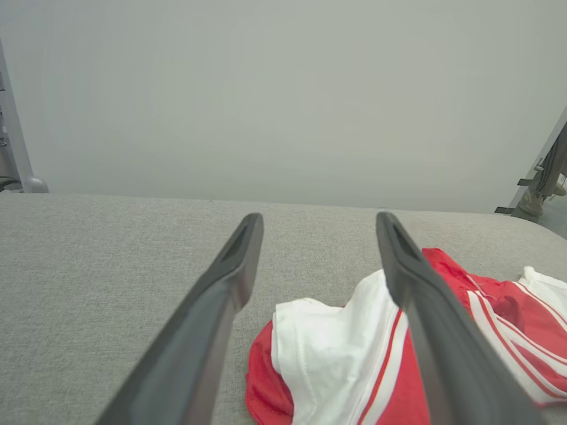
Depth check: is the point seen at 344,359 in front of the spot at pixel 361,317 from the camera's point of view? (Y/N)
Y
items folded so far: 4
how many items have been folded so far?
4 items have been folded so far.
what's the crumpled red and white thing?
it's some fabric, maybe a piece of clothing.
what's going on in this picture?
a gripper's two dark fingers are reaching over a grey speckled surface where some crumpled red and white fabric lies, with a plain pale wall behind.
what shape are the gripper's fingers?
they're long and narrow with rounded tips.
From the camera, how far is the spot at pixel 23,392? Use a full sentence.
The distance between the lens and the spot at pixel 23,392 is 0.185 m.
